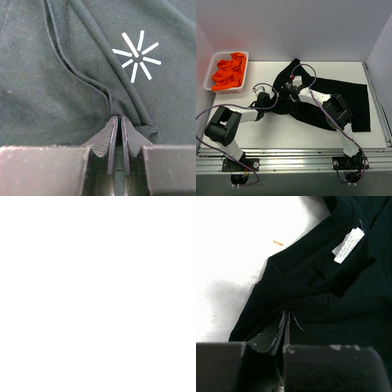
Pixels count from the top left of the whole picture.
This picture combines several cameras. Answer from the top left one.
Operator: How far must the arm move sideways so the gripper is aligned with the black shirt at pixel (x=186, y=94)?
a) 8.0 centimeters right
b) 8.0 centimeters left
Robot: a)
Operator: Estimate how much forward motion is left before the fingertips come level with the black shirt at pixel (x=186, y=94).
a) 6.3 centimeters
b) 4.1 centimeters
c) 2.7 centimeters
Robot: b)
